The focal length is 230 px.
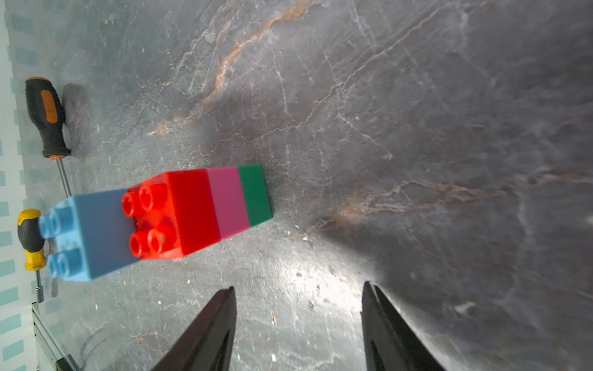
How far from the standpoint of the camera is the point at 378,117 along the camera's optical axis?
0.099 meters

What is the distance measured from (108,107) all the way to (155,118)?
0.091 m

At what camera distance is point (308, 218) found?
123mm

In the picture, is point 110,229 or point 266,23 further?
point 266,23

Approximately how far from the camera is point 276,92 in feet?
0.409

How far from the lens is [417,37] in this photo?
0.089m

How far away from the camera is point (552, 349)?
0.261 feet

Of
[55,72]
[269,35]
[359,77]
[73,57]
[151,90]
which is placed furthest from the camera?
[55,72]

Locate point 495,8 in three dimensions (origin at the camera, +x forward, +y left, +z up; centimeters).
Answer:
(7.6, -6.8, 5.6)

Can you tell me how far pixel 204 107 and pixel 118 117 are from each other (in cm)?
13.1

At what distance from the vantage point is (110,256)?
94 mm

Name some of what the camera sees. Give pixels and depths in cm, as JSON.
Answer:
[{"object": "floor", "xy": [326, 298], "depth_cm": 12.3}]

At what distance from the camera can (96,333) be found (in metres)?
0.317

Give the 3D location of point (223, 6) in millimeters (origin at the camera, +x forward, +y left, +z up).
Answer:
(138, 45, 103)

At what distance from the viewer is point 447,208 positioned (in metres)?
0.090

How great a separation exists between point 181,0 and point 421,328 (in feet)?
0.757

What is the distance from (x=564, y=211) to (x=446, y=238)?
0.111 feet

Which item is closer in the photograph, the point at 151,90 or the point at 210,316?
the point at 210,316
